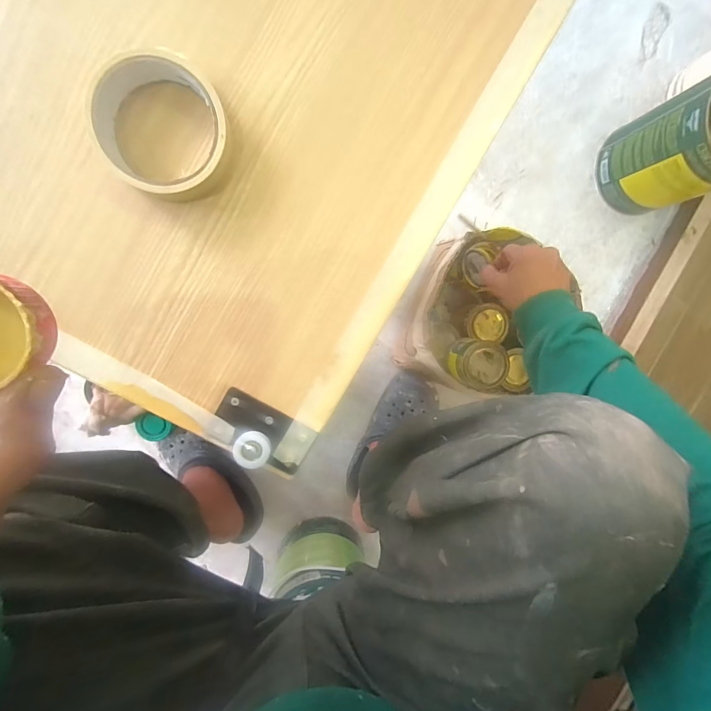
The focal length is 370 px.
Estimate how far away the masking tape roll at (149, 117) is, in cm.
26.4
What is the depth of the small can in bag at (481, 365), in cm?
56.2
